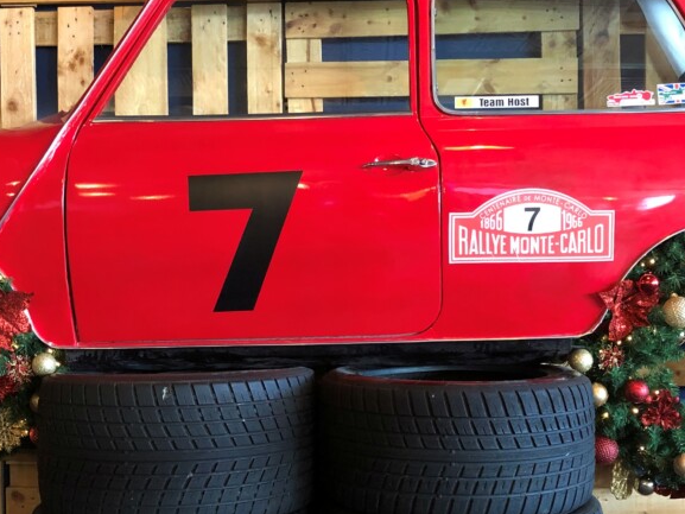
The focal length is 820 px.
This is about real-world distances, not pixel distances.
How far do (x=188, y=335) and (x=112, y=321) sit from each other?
21cm

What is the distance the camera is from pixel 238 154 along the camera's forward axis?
7.46ft

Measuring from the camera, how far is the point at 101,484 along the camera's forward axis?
1.98 m

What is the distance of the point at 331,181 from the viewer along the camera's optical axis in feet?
7.38

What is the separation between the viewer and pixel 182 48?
2618mm

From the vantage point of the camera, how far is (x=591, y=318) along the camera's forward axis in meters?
2.30

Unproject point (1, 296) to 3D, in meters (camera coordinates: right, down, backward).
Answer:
(-0.93, 0.11, -2.23)

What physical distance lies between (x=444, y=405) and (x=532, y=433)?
0.75 ft

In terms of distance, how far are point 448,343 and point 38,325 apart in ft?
3.79

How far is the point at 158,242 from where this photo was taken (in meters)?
2.23

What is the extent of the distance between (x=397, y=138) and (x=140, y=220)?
0.74m

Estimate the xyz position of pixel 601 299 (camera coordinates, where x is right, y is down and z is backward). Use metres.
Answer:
(0.71, 0.12, -2.29)

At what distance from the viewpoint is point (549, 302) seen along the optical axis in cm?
228

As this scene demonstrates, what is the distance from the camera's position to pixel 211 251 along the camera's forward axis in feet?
7.31

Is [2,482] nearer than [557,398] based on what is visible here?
No

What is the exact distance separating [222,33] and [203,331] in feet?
3.33

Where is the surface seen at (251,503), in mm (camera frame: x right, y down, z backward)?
(-227, 612, -2009)

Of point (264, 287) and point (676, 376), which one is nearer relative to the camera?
point (264, 287)

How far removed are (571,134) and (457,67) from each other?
39cm

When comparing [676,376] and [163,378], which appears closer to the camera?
[163,378]

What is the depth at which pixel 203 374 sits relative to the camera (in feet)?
6.72
